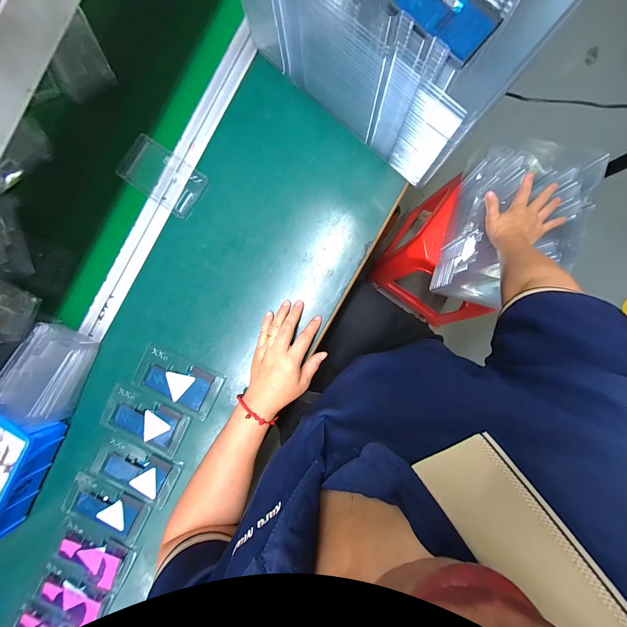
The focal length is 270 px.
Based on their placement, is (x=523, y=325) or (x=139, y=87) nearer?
(x=523, y=325)

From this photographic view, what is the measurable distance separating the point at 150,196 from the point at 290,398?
0.37 metres

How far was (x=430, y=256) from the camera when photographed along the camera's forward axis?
65.9 cm

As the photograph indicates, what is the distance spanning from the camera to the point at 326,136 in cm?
40.4

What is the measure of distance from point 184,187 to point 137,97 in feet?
0.84

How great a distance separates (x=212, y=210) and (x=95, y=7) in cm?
36.0

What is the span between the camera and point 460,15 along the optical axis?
0.26 metres

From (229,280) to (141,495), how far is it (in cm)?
36.5

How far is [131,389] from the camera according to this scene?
0.41 metres

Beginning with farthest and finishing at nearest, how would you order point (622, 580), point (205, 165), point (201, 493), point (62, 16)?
point (205, 165) > point (201, 493) > point (62, 16) > point (622, 580)

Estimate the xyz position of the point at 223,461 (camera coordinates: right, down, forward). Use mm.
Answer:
(-121, 197, 357)

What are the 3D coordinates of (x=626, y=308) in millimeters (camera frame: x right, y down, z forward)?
(1254, -20, 1068)

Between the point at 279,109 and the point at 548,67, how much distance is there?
1411 millimetres

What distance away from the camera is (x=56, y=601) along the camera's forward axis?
41.9 centimetres

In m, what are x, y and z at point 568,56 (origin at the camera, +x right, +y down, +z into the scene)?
(1.010, -1.019, 1.060)

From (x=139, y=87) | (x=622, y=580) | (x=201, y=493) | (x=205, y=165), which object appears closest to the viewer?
(x=622, y=580)

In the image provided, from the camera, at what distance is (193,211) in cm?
40.9

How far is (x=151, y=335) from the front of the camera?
409 millimetres

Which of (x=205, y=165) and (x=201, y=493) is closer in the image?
(x=201, y=493)

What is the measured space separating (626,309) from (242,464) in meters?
1.54

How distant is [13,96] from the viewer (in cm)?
23.0

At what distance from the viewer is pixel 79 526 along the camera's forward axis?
417 millimetres
